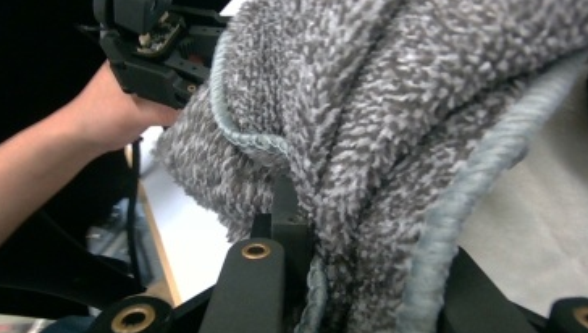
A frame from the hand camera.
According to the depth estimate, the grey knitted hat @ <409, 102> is 2.6 inches from the camera.
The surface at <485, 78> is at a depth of 2.5 inches.
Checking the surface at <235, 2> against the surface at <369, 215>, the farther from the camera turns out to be the surface at <235, 2>.
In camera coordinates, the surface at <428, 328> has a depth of 2.4 inches.
